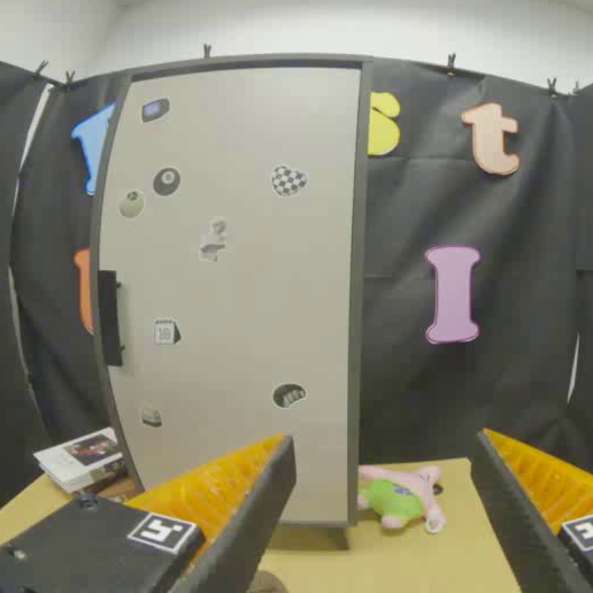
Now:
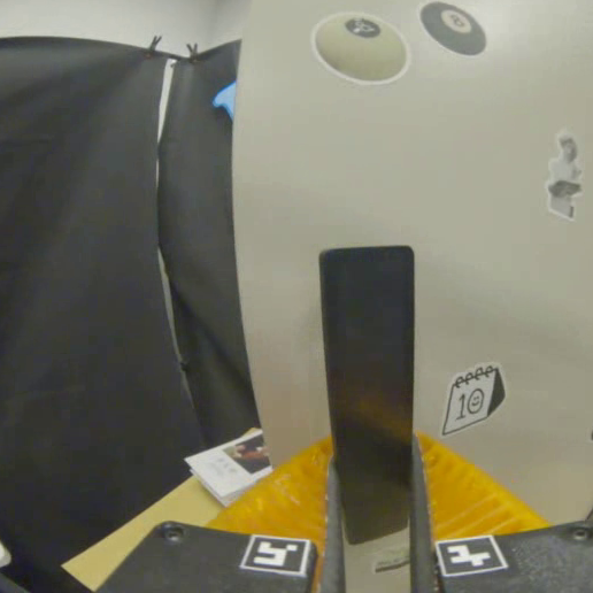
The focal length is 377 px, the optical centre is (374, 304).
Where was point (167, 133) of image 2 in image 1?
[29, 158]
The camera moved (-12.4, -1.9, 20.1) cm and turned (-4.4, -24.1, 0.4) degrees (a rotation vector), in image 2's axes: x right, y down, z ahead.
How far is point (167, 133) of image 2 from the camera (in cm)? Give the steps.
In image 1: (29, 158)
Lens distortion: too large to triangulate
Depth ≈ 80.8 cm
